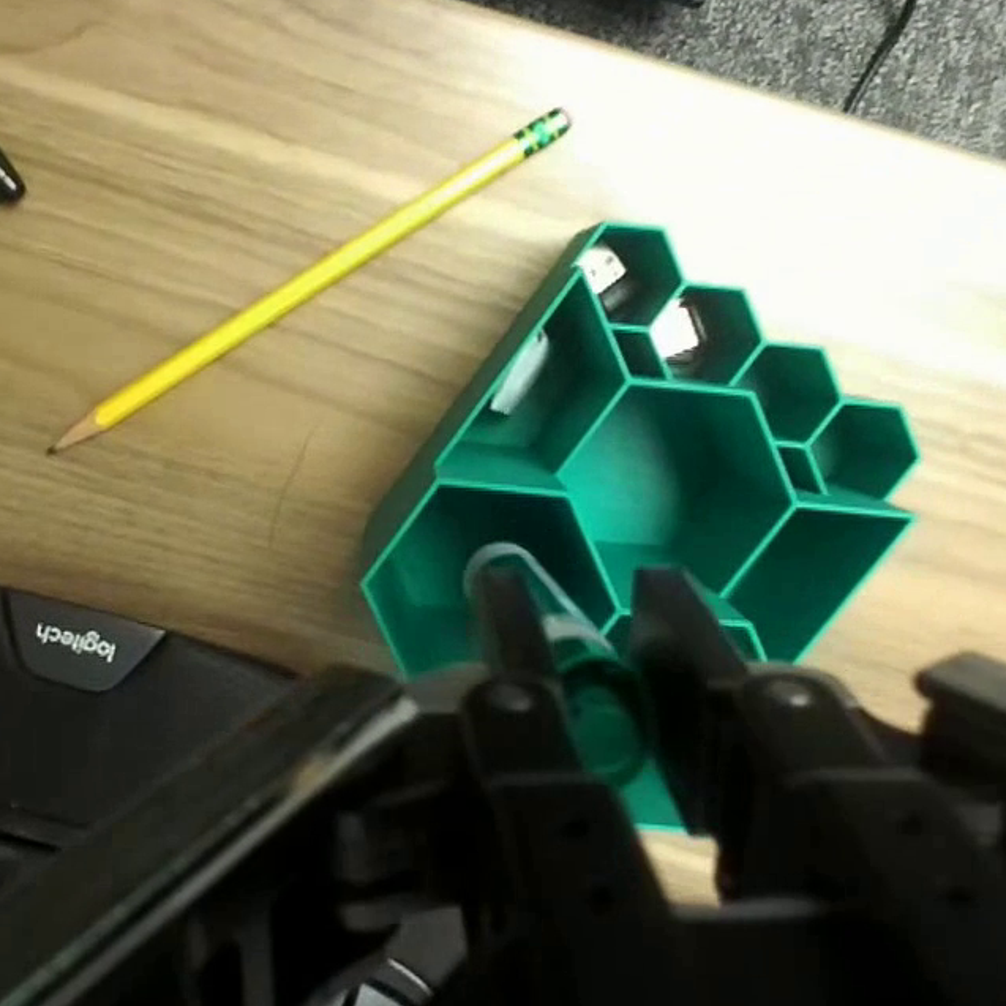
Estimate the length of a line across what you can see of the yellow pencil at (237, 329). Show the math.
Real size ~ 18.6 cm
Opposite edges: (50, 451), (568, 116)
Size in the image = sqrt((568 - 50)**2 + (451 - 116)**2) = 617 px
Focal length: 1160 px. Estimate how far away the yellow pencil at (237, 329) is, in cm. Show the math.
Depth = focal length * real size / size in the image = 1160 * 18.6 / 617 = 35.0 cm
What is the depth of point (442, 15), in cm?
33.7
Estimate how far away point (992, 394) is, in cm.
35.2
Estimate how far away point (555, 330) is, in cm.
32.9
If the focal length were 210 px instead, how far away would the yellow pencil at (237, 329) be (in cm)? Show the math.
Depth = focal length * real size / size in the image = 210 * 18.6 / 617 = 6.3 cm
